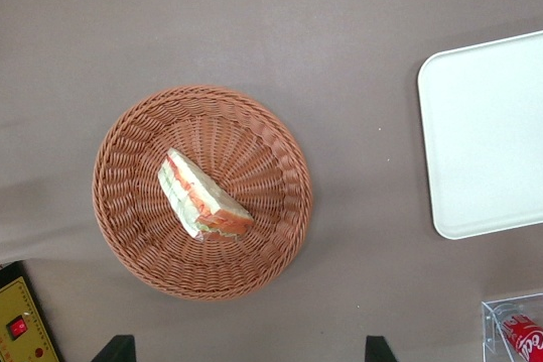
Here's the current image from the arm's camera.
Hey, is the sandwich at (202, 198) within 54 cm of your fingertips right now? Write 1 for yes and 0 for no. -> 1
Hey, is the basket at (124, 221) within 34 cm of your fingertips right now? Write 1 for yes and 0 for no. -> 0
